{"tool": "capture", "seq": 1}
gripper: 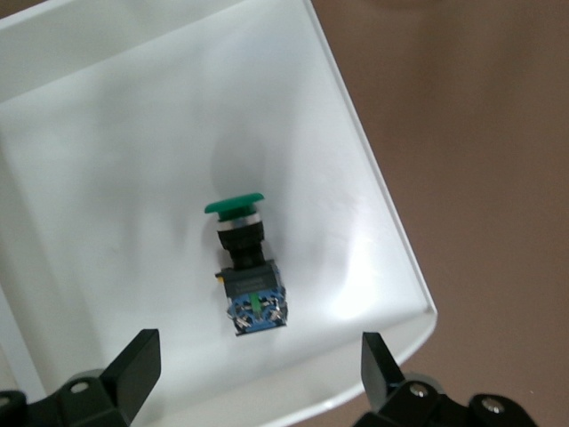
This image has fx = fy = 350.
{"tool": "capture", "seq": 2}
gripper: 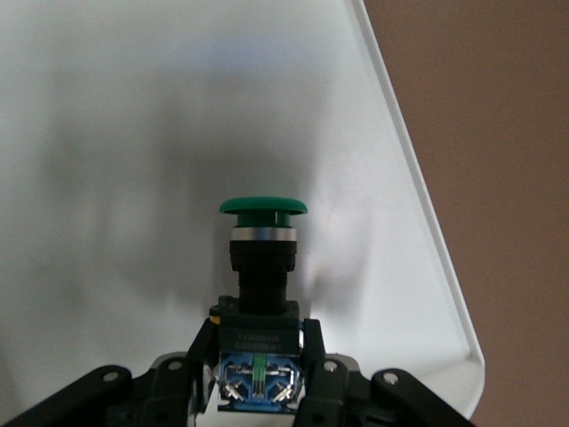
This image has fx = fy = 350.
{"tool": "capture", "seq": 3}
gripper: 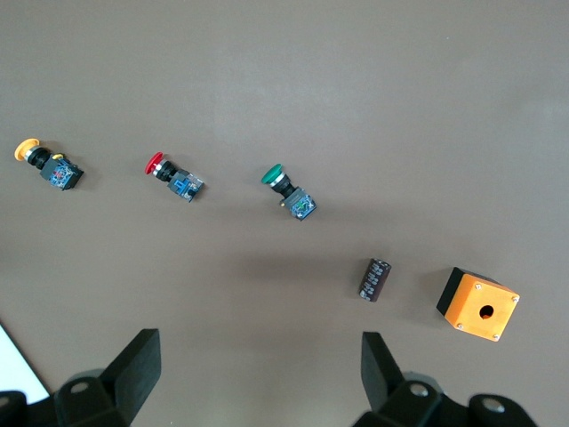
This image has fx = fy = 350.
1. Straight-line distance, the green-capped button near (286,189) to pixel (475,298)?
31.2 centimetres
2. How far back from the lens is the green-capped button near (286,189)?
50.5 centimetres
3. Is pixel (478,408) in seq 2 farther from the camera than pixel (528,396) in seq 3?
no
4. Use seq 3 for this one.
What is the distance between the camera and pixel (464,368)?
58.3 centimetres
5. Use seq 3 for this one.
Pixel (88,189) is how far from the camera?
52.4 centimetres
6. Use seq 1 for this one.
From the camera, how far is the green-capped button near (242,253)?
25.5 centimetres
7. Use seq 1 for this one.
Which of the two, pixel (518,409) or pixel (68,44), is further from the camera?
pixel (68,44)
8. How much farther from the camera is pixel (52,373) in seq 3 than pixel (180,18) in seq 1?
30.8 centimetres
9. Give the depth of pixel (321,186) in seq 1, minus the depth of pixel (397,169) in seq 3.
-22.2 centimetres
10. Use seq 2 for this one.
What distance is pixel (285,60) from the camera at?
20.0 centimetres
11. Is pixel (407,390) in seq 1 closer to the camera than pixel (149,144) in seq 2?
yes
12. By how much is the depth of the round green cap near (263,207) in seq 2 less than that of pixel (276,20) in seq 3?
33.4 centimetres
